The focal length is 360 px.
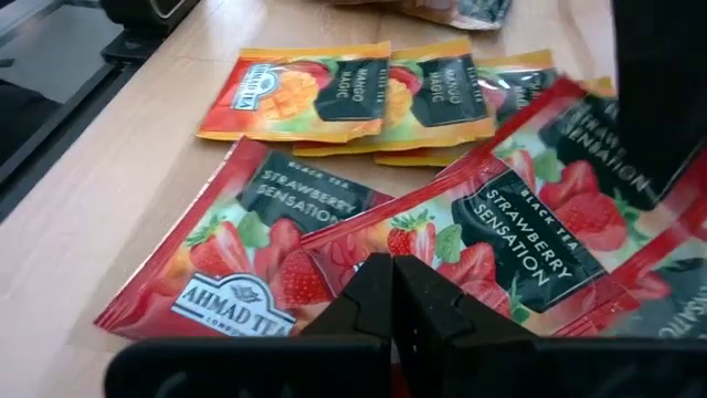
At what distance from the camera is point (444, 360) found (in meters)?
0.062

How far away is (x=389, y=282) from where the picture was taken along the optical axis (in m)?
0.083

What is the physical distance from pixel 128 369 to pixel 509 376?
4.1 centimetres

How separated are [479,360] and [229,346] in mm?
33

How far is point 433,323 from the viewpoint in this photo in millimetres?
67

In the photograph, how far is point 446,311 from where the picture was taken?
0.068m

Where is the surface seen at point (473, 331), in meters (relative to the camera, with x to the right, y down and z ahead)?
(0.020, 0.022, 0.061)

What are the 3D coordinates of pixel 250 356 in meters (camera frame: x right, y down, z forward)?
(-0.011, 0.016, 0.036)

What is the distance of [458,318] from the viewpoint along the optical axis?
6.5cm

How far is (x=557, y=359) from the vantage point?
36 mm

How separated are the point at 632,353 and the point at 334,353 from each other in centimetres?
3.0

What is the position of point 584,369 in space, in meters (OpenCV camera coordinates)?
(0.024, 0.017, 0.037)

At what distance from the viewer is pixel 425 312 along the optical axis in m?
0.071

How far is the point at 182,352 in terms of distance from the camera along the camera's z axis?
3.6cm

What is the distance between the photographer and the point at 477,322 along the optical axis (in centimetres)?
6.4
